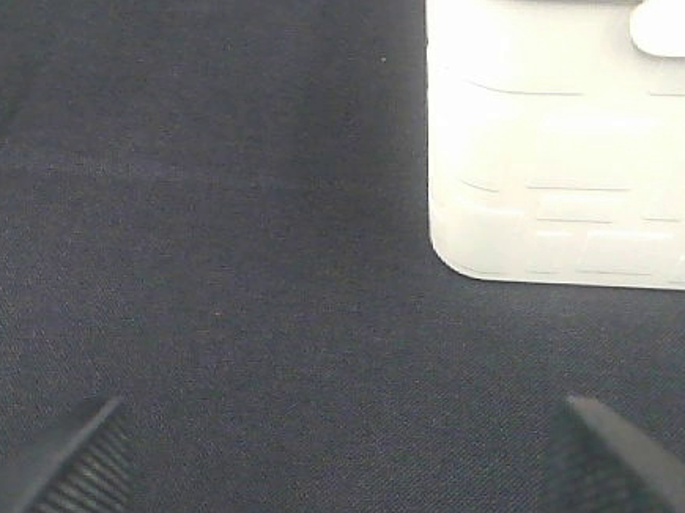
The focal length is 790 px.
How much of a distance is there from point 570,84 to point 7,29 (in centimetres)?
44.0

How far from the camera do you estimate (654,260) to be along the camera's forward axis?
365mm

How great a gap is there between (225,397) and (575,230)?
0.573ft

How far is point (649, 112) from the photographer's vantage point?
0.285 m

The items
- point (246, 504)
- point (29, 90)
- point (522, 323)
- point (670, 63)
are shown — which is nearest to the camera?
point (670, 63)

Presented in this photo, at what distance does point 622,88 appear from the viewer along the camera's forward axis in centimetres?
27.7

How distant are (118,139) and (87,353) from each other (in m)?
0.156

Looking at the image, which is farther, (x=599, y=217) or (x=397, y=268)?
(x=397, y=268)

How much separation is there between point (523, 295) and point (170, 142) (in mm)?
230

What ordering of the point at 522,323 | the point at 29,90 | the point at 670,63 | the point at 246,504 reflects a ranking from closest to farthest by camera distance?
the point at 670,63, the point at 246,504, the point at 522,323, the point at 29,90

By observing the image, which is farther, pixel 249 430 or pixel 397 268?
pixel 397 268

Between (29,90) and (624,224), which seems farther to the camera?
(29,90)

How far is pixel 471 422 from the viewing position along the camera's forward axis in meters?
0.350

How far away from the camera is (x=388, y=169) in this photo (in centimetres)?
45.7

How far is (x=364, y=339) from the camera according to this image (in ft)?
1.249

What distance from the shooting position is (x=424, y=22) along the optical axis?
21.61 inches

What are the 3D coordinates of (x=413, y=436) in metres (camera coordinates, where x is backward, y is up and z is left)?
(-0.347, -0.079, -0.031)

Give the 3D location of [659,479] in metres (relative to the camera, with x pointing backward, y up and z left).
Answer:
(-0.090, -0.025, -0.036)

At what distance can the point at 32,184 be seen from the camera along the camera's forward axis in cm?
45.7

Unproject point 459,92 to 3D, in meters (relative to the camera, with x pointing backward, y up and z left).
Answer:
(-0.296, 0.062, -0.044)

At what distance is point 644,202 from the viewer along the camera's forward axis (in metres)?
0.328

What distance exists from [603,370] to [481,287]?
2.77 inches

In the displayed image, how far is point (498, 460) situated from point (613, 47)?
0.175 m
